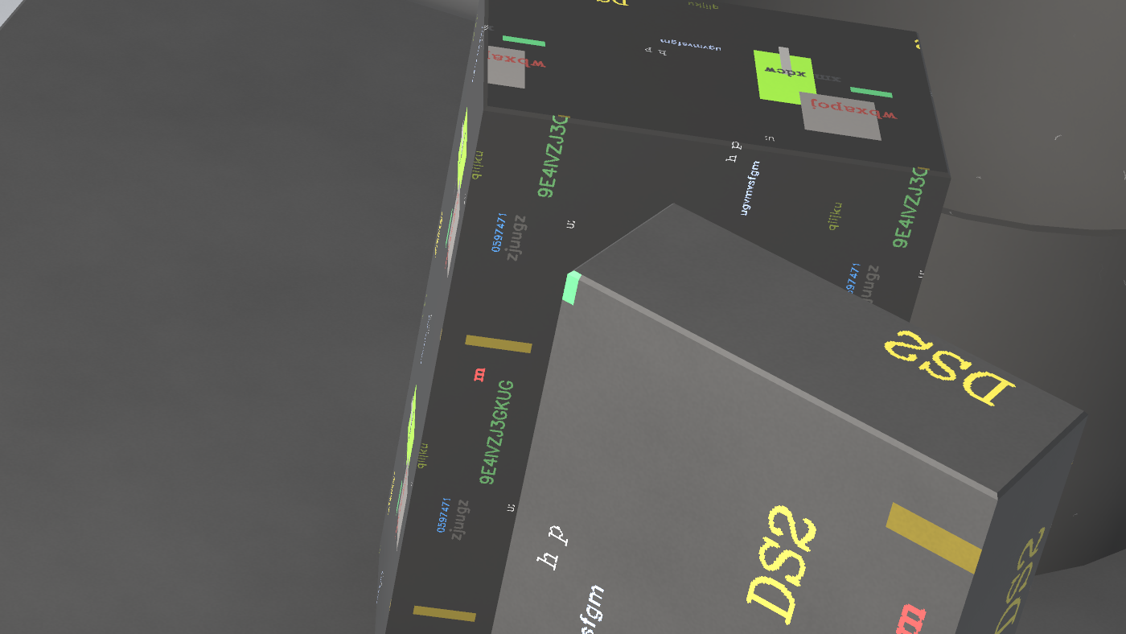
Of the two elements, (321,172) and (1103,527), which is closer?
(1103,527)

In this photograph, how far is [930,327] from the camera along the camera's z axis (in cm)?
79.5

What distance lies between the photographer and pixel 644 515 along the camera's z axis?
598 mm

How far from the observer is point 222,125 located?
0.97 meters

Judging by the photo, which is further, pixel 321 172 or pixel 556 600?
pixel 321 172

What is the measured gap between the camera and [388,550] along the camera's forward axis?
77.1 cm

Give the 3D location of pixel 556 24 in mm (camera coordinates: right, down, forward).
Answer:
(-1, -66, 698)

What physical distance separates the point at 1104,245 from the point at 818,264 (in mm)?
127

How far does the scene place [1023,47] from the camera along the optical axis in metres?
0.96

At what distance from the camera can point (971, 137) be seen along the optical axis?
982mm

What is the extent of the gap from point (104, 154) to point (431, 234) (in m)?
0.10

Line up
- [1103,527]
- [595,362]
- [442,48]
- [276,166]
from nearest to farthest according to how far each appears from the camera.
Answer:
[595,362], [1103,527], [276,166], [442,48]

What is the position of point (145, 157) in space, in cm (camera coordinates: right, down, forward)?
(-12.8, -4.9, 94.8)

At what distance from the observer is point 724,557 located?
590 millimetres

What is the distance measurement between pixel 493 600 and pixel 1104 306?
18.1cm

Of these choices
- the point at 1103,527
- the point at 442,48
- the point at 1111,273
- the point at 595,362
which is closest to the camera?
the point at 595,362

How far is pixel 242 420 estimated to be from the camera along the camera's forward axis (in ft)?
2.78

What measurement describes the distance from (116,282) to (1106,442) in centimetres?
28.5

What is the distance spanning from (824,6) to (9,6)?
1281 mm

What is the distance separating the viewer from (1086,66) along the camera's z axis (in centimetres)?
95.3

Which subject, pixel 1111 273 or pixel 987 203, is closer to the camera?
pixel 1111 273

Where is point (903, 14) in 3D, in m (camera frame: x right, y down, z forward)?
(0.106, -0.094, 0.963)

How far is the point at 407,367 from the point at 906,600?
33.2 cm
